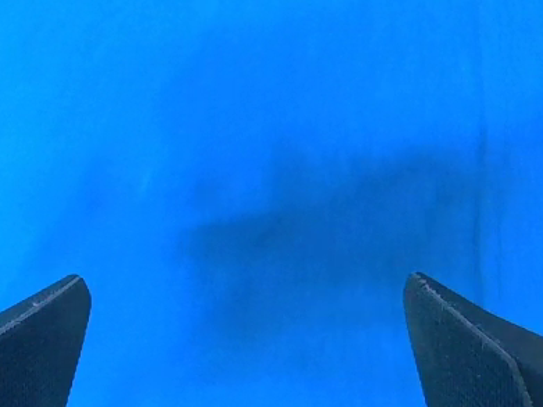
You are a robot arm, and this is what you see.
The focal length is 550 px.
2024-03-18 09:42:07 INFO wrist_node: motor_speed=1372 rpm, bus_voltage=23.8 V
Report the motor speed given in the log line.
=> 1372 rpm
How much approach distance remains between the fingertips and the spot located at (235,154)? (Unit: mm)
=> 51 mm.
If I wanted my jaws lined up with the spot located at (235,154), how far would I slide sideways? (Unit: mm)
=> 3 mm to the left.
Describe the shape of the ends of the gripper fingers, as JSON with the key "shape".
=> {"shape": "rounded"}
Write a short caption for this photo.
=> Gripper over a plain blue surface
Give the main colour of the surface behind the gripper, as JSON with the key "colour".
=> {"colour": "blue"}
